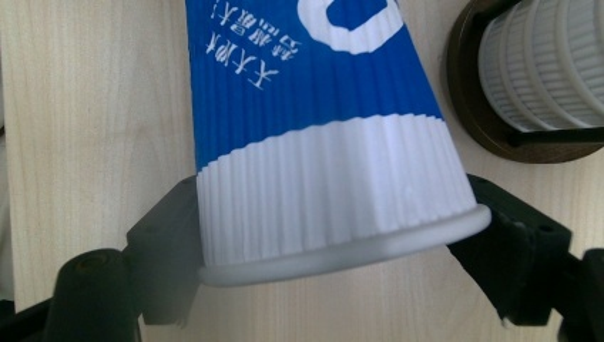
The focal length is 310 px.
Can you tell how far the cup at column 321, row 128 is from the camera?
50 millimeters
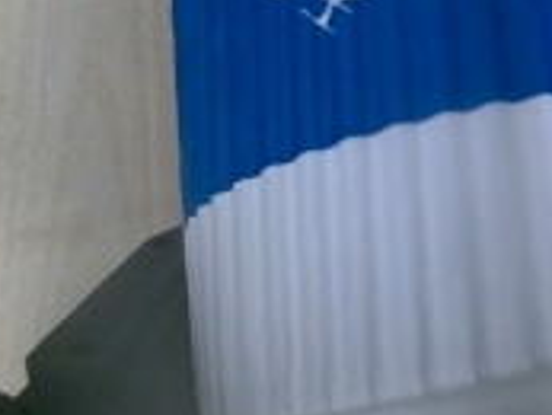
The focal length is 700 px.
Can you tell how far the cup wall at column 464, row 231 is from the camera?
47 millimeters
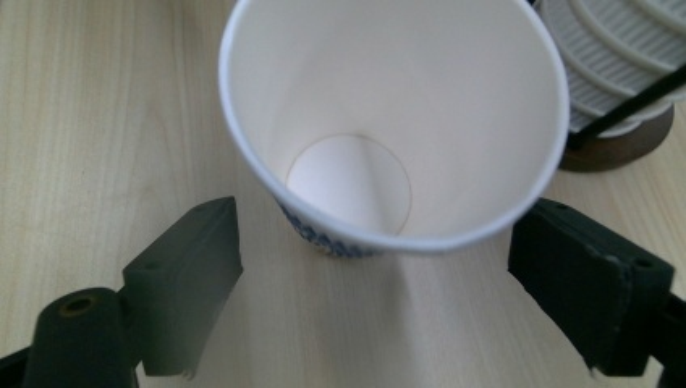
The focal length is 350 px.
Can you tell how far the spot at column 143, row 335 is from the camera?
64 millimeters
